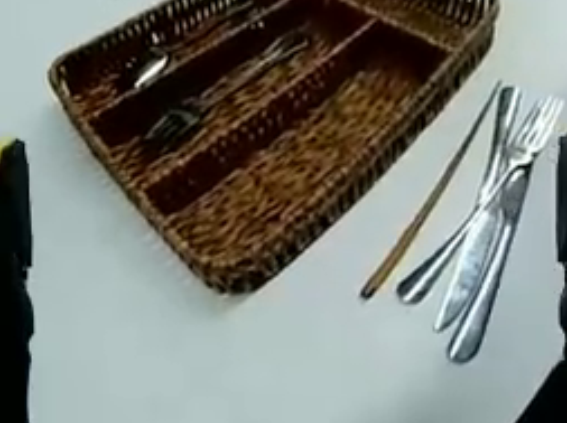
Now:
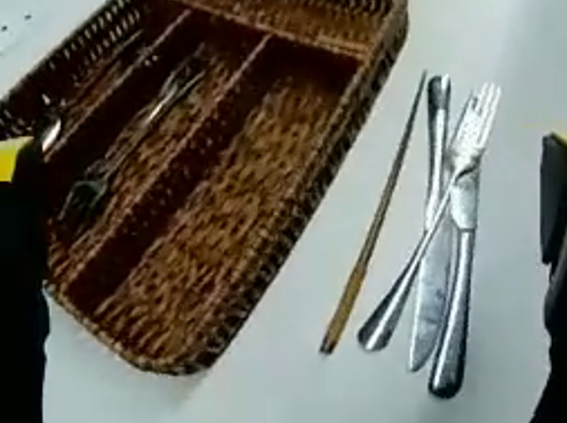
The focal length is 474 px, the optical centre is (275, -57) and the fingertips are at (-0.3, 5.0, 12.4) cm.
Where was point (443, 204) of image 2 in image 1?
[496, 190]
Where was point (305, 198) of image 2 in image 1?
[380, 158]
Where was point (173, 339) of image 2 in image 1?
[228, 259]
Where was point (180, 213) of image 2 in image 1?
[263, 153]
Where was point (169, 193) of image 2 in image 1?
[258, 132]
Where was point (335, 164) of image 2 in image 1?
[410, 137]
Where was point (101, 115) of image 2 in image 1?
[204, 60]
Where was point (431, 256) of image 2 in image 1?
[477, 231]
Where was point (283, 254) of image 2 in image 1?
[350, 201]
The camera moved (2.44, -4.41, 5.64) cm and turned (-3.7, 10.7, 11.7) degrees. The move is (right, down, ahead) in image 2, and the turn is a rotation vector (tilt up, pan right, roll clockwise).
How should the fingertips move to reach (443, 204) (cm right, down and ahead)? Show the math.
Match in image 1: (496, 190)
Lens distortion: too large to triangulate
Depth by eye ≈ 26.5 cm
Right of the camera ≈ 11.2 cm
Down from the camera ≈ 17.3 cm
Offset = (right, down, depth) - fingertips = (11.2, 17.3, 26.5) - (-0.3, 5.0, 12.4) = (11.5, 12.3, 14.1) cm
Between the fingers? no
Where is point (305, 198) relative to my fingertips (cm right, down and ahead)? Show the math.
Match in image 1: (380, 158)
Lens distortion: too large to triangulate
Depth by eye ≈ 26.7 cm
Right of the camera ≈ 1.9 cm
Down from the camera ≈ 16.0 cm
Offset = (right, down, depth) - fingertips = (1.9, 16.0, 26.7) - (-0.3, 5.0, 12.4) = (2.2, 11.0, 14.3) cm
Between the fingers? no
